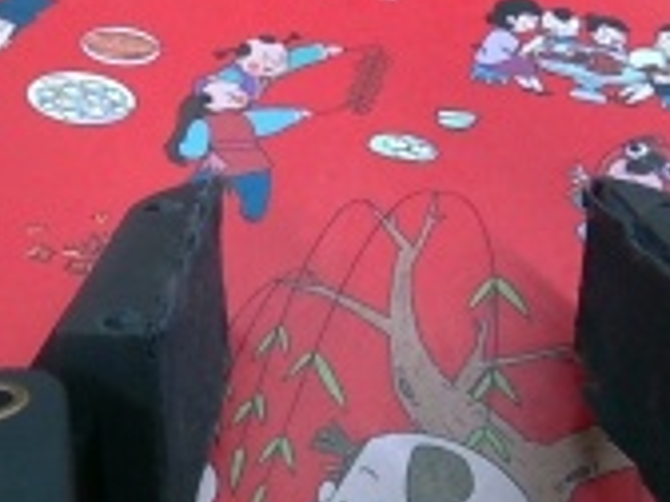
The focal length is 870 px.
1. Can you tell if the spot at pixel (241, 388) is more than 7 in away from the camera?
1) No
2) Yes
1)
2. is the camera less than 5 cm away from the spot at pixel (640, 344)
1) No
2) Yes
1)
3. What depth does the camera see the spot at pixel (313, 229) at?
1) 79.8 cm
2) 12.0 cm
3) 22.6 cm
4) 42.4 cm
2)
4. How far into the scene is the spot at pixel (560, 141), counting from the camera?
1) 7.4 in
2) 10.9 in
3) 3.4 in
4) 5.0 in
4)
